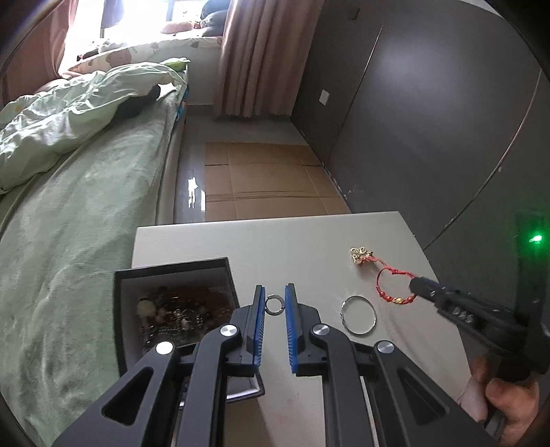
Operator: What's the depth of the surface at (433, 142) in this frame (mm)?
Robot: 514 millimetres.
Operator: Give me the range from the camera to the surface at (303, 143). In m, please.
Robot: 1.358 metres.
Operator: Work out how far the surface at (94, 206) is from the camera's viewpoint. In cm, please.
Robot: 23.6 centimetres.
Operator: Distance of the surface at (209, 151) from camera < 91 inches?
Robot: Yes.
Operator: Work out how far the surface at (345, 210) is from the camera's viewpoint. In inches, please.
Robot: 40.1 inches.
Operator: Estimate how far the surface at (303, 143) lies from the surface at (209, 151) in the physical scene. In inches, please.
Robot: 25.3 inches.
